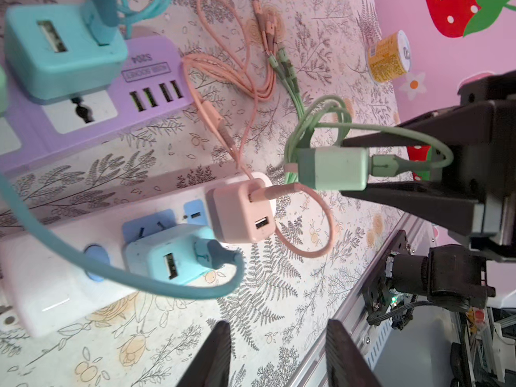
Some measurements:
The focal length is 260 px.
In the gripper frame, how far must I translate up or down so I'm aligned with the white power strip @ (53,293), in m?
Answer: down by 0.022 m
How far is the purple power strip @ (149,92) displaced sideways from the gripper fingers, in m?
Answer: left by 0.089 m
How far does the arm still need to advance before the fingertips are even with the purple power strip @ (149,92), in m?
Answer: about 0.131 m
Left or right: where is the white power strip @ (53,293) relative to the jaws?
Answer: left
